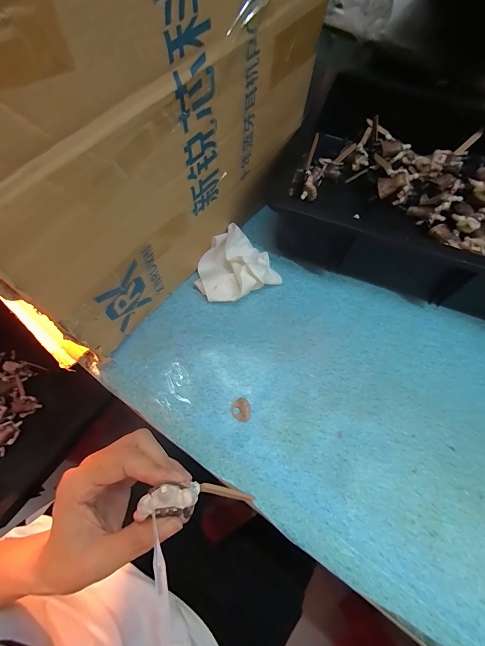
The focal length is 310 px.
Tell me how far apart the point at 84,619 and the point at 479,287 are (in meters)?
0.526

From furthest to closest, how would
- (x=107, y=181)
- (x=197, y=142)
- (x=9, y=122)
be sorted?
1. (x=197, y=142)
2. (x=107, y=181)
3. (x=9, y=122)

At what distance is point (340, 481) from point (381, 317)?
19.6 centimetres

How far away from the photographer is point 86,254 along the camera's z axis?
0.227 m

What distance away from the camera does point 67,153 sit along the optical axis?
6.85 inches

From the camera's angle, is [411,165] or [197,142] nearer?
[197,142]

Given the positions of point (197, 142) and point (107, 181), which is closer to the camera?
point (107, 181)

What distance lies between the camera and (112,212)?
0.221m

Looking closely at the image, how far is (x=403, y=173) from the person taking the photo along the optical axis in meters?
0.412

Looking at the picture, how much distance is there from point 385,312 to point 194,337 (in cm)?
23.9

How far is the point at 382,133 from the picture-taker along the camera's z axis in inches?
18.29

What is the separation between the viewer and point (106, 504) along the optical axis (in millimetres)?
225

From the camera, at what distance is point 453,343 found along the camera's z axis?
372 millimetres

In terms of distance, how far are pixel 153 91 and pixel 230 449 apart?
1.012 ft

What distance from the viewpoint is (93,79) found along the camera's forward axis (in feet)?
0.538

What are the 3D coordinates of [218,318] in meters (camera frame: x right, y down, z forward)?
(-0.029, -0.005, 0.381)

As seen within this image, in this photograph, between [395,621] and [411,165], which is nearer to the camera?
[395,621]

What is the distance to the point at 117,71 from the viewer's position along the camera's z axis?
171 mm

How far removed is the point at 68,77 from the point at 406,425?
0.398 m

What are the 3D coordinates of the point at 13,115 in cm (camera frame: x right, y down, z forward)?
(-10.8, -9.8, 14.6)

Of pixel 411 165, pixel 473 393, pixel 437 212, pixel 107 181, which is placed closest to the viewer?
pixel 107 181

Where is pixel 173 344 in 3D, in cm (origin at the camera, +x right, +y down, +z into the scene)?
(-8.1, 2.5, 36.2)

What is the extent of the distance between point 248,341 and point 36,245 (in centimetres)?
23.4
